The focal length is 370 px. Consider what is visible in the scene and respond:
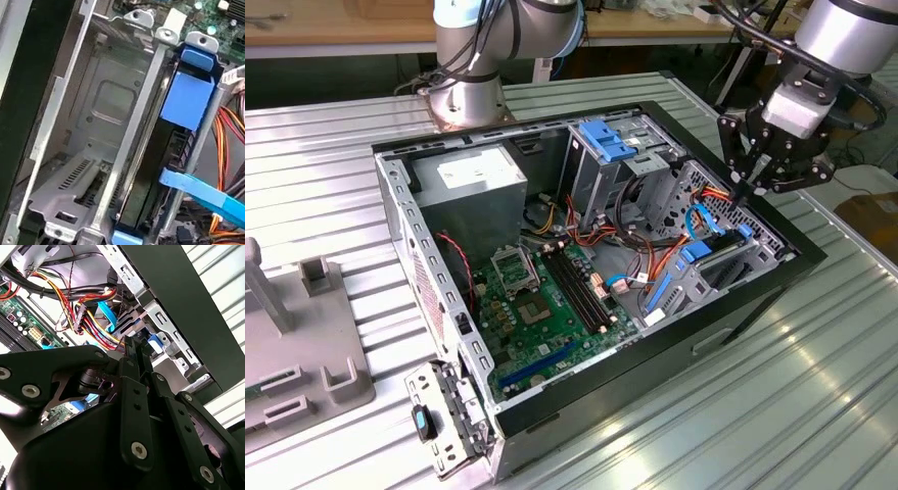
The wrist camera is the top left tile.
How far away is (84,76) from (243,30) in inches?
6.17

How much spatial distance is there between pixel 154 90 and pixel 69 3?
0.211 feet

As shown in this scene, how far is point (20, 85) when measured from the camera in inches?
7.34

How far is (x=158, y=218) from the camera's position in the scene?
215 millimetres

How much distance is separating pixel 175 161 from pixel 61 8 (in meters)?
0.10

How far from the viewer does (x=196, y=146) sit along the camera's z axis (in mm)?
207

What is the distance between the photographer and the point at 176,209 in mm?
214

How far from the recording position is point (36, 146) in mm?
197

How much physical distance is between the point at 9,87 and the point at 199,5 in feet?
0.66

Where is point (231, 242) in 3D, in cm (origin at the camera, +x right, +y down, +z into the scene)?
(5.6, 6.2, 18.1)

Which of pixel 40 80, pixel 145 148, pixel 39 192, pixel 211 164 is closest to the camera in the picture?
pixel 40 80

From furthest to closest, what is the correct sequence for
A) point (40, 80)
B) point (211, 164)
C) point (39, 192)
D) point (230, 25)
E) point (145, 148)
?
point (211, 164) > point (230, 25) > point (39, 192) > point (145, 148) > point (40, 80)

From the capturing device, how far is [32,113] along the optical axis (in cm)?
18.8

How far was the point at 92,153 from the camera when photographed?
0.37 m

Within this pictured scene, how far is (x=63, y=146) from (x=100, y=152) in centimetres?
3.6

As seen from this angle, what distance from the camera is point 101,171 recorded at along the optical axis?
0.34m

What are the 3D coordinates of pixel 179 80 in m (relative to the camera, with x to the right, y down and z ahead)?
(0.031, -0.022, 0.194)

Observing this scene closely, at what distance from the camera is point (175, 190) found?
214mm

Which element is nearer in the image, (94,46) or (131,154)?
(131,154)

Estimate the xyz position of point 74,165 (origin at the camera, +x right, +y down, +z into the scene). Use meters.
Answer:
(-0.041, 0.037, 0.320)

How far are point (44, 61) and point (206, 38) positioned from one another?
0.274 feet

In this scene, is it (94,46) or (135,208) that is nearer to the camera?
(135,208)

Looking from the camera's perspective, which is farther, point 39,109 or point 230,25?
point 230,25
